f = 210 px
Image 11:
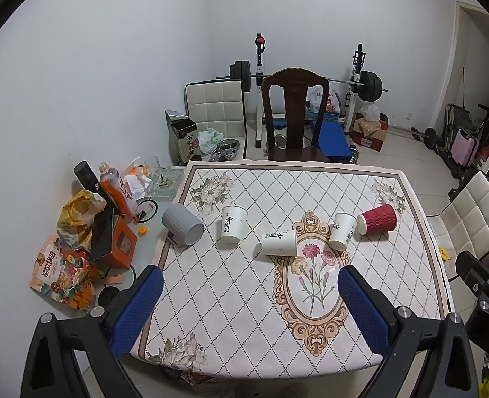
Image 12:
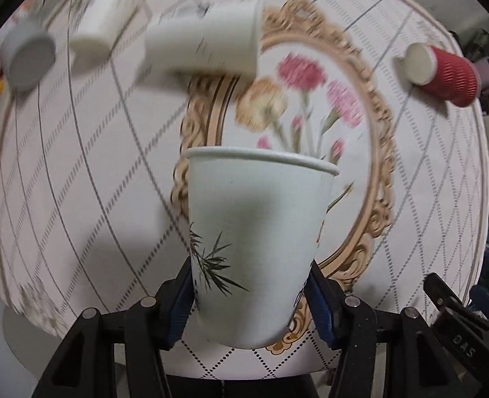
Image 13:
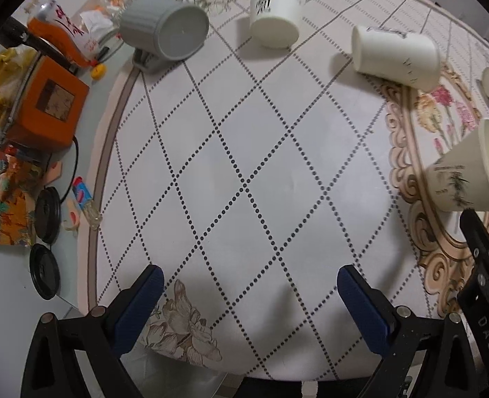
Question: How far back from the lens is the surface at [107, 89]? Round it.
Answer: Roughly 25 cm.

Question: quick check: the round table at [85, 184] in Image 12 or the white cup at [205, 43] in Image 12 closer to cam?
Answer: The white cup.

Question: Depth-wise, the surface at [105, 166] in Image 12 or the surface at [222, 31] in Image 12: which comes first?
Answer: The surface at [222, 31] in Image 12.

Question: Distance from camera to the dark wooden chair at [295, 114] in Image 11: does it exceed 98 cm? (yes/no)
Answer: Yes.

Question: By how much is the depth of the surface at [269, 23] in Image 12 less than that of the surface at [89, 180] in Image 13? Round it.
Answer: 5 cm.

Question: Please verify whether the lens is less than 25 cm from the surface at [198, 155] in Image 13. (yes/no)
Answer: Yes.

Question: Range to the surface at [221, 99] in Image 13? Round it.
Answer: Roughly 20 cm.

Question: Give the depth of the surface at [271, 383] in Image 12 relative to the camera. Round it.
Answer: Roughly 18 cm.

